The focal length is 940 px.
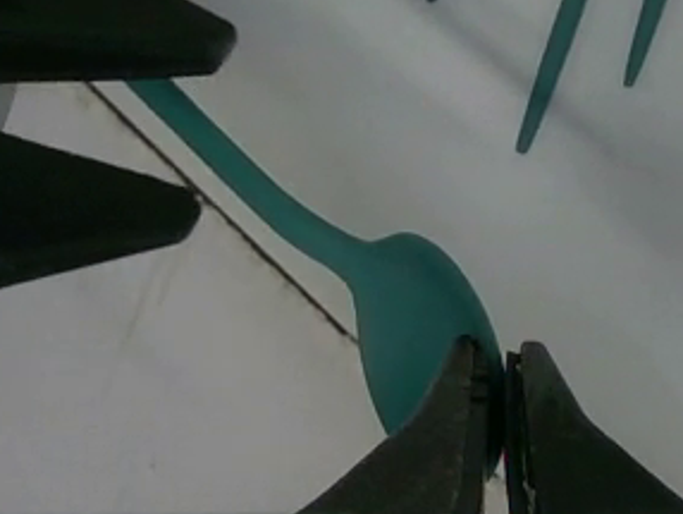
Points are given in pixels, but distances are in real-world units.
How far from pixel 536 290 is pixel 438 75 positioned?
94mm

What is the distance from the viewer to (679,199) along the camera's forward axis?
32.1cm

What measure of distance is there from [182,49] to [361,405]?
0.926 feet

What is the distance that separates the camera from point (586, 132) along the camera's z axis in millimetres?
338

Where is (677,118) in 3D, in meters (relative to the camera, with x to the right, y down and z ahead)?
(0.118, -0.049, 0.315)

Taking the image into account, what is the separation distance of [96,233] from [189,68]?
4.1cm

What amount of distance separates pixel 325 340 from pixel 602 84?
0.581 ft

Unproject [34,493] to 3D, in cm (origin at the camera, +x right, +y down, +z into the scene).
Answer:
(-17.9, 14.0, 60.6)

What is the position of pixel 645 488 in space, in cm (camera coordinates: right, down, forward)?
(2.8, 2.2, 8.5)

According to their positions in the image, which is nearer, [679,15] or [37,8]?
[37,8]

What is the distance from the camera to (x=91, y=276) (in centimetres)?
52.5

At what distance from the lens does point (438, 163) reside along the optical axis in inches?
15.00

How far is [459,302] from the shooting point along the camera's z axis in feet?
0.513

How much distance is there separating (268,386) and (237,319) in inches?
1.38

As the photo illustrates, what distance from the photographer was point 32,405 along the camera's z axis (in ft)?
1.924

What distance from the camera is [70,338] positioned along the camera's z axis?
54.9 centimetres

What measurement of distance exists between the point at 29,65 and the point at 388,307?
71 mm

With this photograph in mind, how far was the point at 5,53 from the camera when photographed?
159 millimetres

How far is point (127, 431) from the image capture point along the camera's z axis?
21.10 inches
